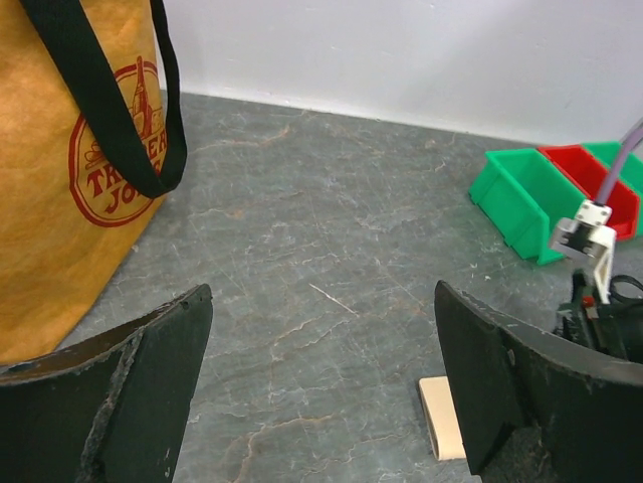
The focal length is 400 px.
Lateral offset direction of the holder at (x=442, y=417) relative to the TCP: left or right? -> right
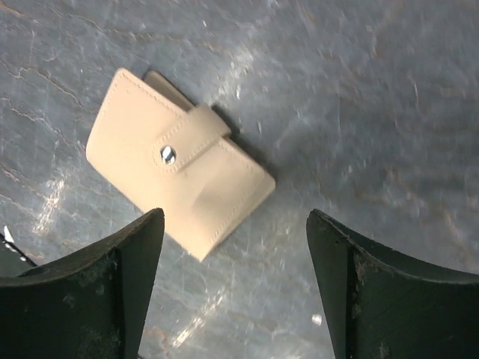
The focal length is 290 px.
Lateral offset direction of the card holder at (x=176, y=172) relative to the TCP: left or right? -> left
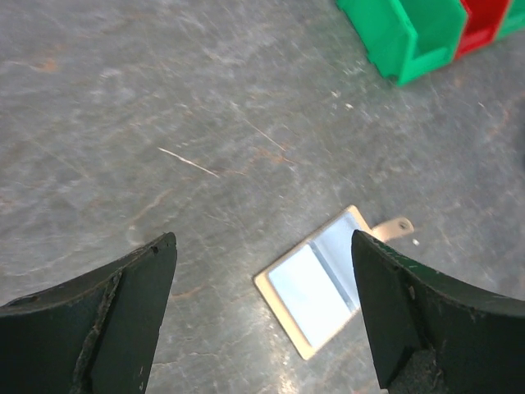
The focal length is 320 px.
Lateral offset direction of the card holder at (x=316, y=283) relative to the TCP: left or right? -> right
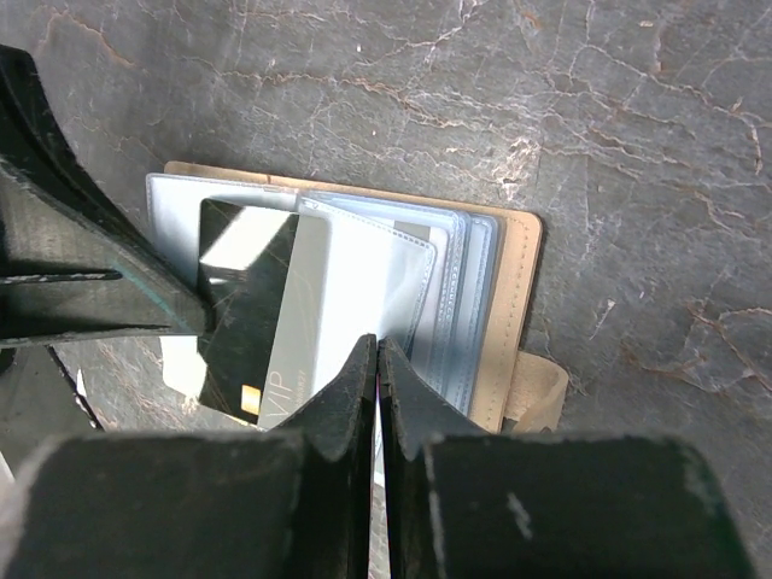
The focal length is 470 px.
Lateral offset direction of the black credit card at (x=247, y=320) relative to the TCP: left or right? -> left
